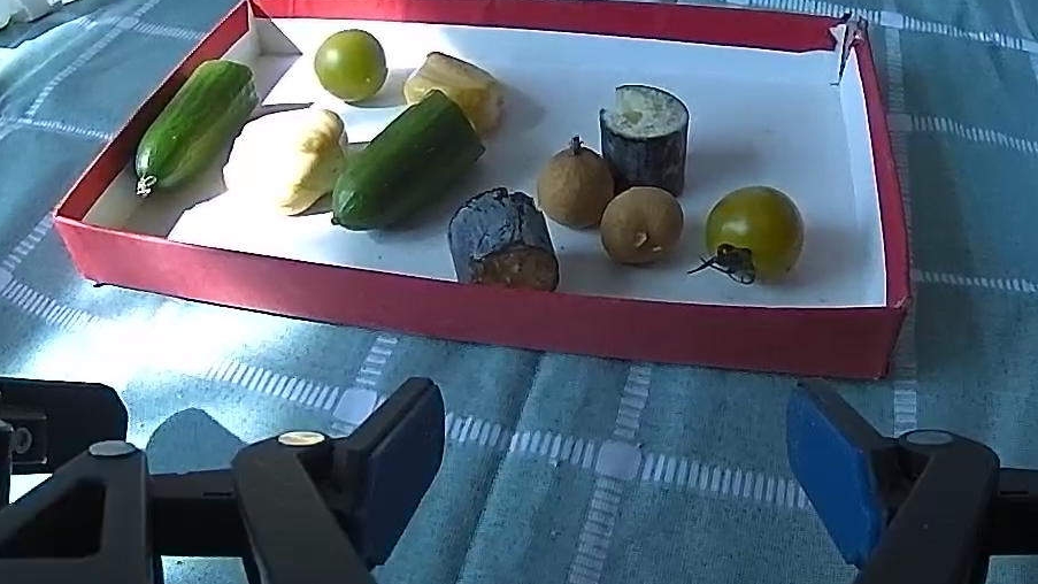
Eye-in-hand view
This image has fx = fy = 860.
If the camera stays put, does the red-rimmed white tray at [793, 116] need to go right or left to end up horizontally centred?
a. left
b. right
Answer: a.
With the small cucumber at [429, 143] as the goal, is the required motion of the red-rimmed white tray at [793, 116] to the left or to the right in the image?
a. right
b. left
Answer: b.
Does the small cucumber measure less than 2 in in width?
a. Yes
b. No
Answer: a.
Seen in the photo, is the red-rimmed white tray at [793, 116] positioned left or right of the green tomato at [352, 69]?
a. right
b. left
Answer: a.
